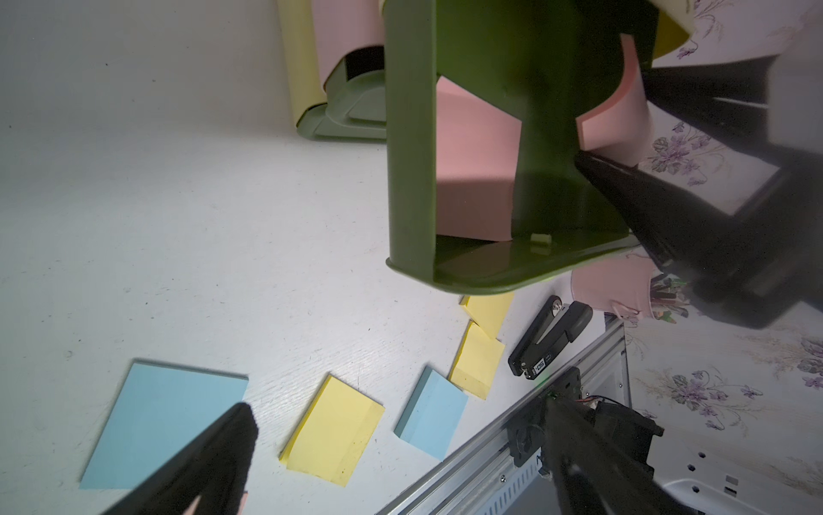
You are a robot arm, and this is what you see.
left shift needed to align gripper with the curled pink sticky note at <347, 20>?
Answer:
Yep
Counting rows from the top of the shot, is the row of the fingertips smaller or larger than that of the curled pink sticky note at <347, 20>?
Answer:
The row number is larger for the fingertips.
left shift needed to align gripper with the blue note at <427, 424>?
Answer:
Nope
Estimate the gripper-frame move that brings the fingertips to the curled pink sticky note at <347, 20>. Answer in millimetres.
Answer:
Move the gripper 31mm left, 121mm up and 120mm forward.
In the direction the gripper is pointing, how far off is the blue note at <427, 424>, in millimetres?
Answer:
153mm ahead.
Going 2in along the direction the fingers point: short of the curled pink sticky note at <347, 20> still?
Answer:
Yep
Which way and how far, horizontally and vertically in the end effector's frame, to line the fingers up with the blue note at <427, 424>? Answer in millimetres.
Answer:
Aligning the claw with the blue note at <427, 424> in the gripper frame takes 23mm right and 229mm down.
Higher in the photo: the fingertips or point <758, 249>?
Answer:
Point <758, 249> is higher in the photo.
